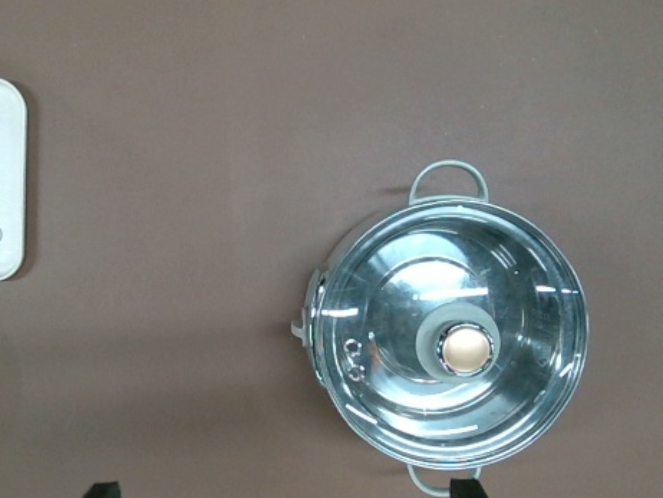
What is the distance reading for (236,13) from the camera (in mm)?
611

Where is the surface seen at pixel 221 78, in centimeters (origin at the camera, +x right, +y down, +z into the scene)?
(-11.9, -18.4, 61.2)

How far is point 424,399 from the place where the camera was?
0.544 metres

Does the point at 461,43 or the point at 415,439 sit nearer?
the point at 415,439

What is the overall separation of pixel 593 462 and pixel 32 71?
76.3 centimetres

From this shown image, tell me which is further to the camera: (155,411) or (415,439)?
(155,411)

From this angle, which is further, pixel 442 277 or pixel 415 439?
pixel 442 277

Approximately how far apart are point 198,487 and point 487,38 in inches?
23.34

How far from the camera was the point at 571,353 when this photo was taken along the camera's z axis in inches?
19.44

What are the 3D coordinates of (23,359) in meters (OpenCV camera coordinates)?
(-0.350, 0.125, 0.614)

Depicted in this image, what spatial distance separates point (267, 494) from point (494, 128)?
0.482 meters

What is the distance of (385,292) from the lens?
584mm

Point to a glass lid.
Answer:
(451, 329)

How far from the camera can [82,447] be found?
2.021 feet

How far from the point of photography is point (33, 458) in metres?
0.616

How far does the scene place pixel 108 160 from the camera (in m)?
0.612

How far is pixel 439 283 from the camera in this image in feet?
1.930

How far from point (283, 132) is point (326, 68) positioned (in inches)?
3.27
